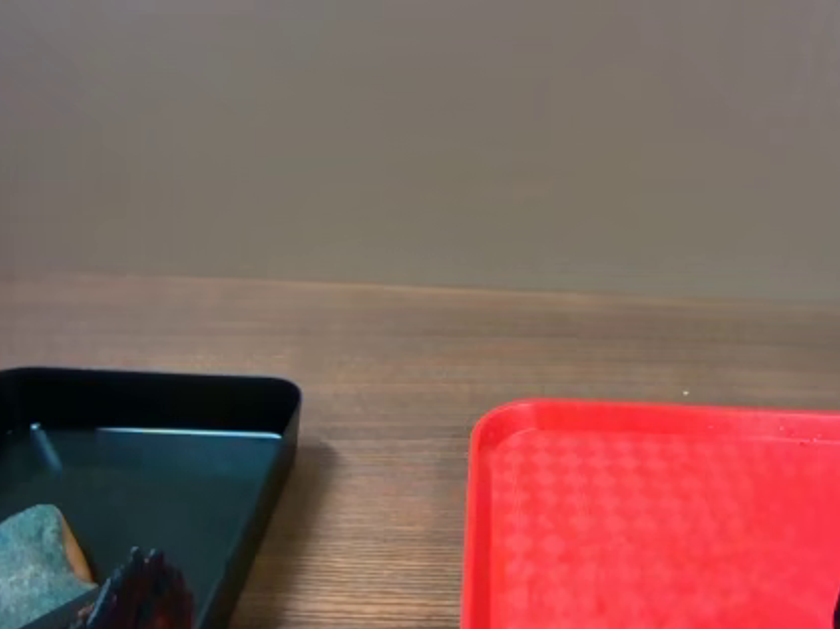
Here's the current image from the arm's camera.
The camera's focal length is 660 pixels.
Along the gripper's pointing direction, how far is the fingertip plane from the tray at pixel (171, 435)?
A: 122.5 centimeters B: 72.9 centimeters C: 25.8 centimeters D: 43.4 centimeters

C

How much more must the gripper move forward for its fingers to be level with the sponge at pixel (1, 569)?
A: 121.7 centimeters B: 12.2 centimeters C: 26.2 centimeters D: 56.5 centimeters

B

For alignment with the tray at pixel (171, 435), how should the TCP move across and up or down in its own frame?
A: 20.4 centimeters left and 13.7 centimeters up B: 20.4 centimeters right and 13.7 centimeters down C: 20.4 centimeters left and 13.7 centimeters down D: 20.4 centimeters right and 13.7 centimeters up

C

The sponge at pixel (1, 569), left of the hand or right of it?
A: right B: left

B

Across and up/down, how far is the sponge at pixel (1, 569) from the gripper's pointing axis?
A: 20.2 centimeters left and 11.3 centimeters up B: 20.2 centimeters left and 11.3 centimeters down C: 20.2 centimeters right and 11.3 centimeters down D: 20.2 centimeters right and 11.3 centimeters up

B

